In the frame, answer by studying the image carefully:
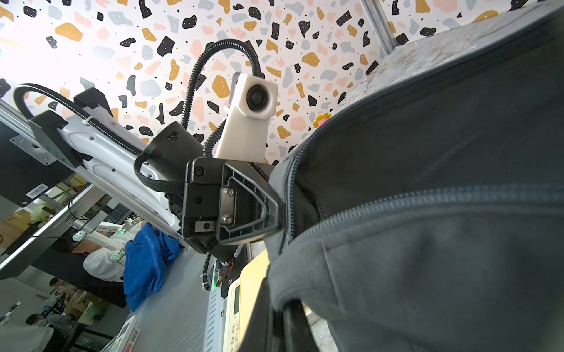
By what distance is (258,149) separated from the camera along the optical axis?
19.8 cm

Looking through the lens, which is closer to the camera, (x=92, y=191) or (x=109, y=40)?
(x=109, y=40)

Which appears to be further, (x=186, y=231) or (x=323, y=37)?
(x=323, y=37)

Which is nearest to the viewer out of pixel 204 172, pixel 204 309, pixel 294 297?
pixel 294 297

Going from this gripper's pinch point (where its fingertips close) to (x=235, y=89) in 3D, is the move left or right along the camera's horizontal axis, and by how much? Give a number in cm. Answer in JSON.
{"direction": "left", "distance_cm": 3.6}

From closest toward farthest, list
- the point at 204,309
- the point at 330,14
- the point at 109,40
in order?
the point at 204,309 → the point at 109,40 → the point at 330,14

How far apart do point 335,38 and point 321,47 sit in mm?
55

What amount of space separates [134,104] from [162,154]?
54.9cm

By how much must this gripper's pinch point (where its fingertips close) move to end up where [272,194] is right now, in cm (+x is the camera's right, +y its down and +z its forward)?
(-0.2, -3.8, 2.8)

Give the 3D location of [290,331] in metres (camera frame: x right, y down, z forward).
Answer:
(0.004, 0.047, 0.063)

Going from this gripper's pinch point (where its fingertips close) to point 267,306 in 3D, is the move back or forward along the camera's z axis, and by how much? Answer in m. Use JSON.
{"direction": "back", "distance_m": 0.021}

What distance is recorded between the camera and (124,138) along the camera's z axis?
291 mm

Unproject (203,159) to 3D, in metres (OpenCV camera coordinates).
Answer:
(-0.061, -0.011, 0.162)

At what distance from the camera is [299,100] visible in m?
0.720

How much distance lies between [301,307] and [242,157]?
5.69 inches

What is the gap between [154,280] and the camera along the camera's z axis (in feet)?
2.221

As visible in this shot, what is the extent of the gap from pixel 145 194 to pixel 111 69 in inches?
18.96

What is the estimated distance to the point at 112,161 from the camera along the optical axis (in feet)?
0.948

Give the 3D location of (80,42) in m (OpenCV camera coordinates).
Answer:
(-0.560, -0.349, 0.561)

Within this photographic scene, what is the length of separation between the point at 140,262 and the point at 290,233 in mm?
813

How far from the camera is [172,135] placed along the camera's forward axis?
23.1 cm

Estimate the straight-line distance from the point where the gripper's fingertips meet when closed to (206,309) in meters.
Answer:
0.416

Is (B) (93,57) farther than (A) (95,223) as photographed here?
No

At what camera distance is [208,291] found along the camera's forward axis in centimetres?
45.8

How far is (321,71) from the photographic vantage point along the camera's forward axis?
70.4 cm

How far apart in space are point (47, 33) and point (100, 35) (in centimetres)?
12.5

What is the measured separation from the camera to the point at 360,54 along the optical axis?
2.329 ft
